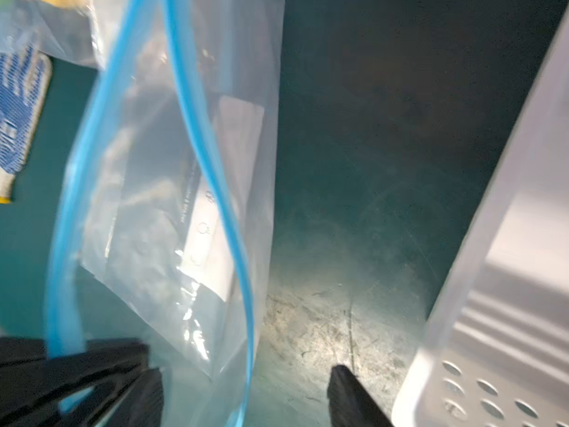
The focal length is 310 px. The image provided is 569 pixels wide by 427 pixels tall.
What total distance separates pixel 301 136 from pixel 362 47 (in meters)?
0.06

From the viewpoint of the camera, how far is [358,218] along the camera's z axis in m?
0.20

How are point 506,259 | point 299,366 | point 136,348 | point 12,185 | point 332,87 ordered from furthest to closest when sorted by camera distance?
point 12,185 → point 299,366 → point 332,87 → point 506,259 → point 136,348

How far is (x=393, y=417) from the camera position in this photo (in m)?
0.13

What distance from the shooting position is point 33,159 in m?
0.33

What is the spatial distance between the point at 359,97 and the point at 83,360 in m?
0.18

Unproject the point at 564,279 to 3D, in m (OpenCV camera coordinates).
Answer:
(0.124, 0.028, 0.162)

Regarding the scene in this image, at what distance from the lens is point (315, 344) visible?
0.695 ft

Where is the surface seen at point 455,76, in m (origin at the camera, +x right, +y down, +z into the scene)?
(0.084, -0.064, 0.172)

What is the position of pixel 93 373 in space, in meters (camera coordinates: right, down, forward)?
(-0.072, 0.056, 0.107)

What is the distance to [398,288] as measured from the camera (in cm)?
19.0

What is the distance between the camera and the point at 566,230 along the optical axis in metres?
0.16

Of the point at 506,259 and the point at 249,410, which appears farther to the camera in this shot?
the point at 249,410

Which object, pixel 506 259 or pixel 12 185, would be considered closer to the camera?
pixel 506 259

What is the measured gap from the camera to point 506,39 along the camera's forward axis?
0.537 feet

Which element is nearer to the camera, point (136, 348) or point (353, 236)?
point (136, 348)

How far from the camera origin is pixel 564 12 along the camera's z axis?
0.15 meters

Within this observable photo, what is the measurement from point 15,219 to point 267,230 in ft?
1.22

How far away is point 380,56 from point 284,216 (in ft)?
0.34

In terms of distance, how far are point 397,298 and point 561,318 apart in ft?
0.22

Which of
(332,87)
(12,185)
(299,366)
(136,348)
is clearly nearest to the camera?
(136,348)

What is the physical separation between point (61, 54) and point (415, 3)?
0.33 meters

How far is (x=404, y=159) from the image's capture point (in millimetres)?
183
